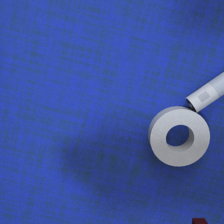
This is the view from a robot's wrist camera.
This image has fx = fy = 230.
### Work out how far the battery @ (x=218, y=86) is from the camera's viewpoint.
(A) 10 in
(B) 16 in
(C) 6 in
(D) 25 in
(A)

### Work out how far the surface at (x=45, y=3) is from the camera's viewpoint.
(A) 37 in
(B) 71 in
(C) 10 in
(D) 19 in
(C)

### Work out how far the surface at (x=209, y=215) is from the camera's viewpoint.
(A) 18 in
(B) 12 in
(B)

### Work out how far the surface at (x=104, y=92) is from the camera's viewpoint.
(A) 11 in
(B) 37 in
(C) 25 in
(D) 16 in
(A)

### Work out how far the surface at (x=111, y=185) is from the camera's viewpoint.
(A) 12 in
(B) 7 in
(A)

